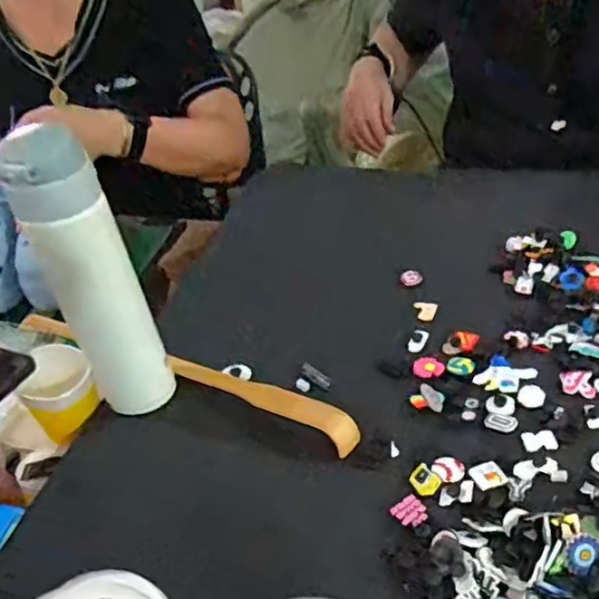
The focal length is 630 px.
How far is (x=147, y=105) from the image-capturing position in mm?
1147

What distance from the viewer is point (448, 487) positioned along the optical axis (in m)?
0.452

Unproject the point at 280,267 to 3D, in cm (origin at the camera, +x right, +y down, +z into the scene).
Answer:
(-2.6, -3.8, 104.9)

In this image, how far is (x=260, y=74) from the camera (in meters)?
2.195

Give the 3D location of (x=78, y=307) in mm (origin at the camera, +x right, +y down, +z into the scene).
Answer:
(-165, 13, 510)

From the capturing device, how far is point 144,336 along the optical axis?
56.4 centimetres

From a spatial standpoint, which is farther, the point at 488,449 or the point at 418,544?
the point at 488,449

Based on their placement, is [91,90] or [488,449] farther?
[91,90]

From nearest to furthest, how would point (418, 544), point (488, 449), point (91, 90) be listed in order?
1. point (418, 544)
2. point (488, 449)
3. point (91, 90)

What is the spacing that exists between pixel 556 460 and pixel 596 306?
210 millimetres

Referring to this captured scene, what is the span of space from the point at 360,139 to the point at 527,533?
2.461ft

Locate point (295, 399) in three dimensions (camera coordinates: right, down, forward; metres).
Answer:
(-0.002, 0.086, 0.524)

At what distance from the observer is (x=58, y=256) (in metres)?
0.478

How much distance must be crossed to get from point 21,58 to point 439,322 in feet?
2.812

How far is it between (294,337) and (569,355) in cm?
54.7

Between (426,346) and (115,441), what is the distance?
11.58 inches

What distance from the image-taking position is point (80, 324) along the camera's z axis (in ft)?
1.707

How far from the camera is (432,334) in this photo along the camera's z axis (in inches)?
24.41

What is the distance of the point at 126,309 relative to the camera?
544mm

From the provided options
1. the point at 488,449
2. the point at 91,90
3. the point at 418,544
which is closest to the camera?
the point at 418,544

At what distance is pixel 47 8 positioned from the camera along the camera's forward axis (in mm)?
1109

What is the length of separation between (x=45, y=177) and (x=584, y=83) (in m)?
0.887
